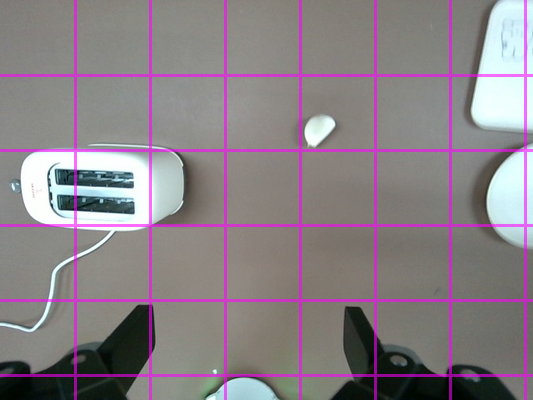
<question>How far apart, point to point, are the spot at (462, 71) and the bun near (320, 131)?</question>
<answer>about 28.1 cm</answer>
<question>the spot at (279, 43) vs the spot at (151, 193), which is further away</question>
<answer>the spot at (279, 43)</answer>
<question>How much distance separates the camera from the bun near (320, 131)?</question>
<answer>about 61.0 cm</answer>
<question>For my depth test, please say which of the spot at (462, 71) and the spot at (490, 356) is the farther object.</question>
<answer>the spot at (490, 356)</answer>
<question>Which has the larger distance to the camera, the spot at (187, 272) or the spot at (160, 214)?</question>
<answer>the spot at (187, 272)</answer>
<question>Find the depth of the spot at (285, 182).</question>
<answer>about 64.3 cm</answer>
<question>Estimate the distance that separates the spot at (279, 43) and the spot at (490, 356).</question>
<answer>about 78.4 cm</answer>
